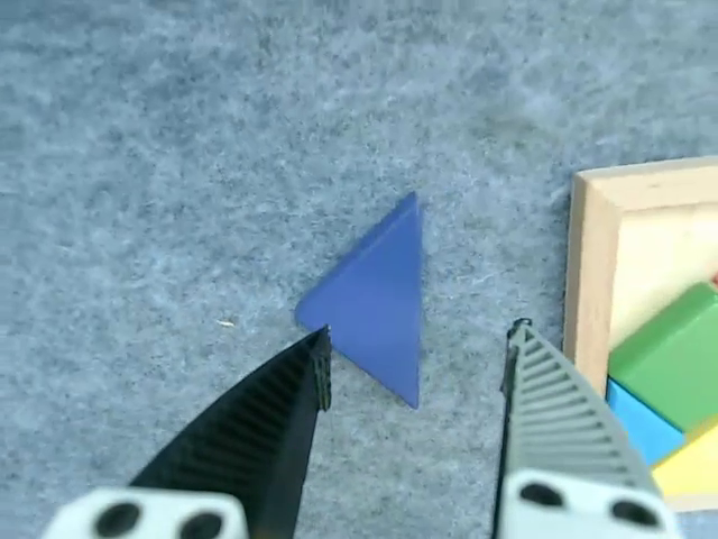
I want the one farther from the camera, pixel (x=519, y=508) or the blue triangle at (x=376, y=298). The blue triangle at (x=376, y=298)
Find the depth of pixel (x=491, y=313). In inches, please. 5.7 inches
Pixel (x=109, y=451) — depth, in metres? 0.170 metres
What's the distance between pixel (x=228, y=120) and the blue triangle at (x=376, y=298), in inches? 2.3 inches
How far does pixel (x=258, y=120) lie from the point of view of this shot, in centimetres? 12.1 centimetres
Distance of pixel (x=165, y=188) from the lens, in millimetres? 129 millimetres
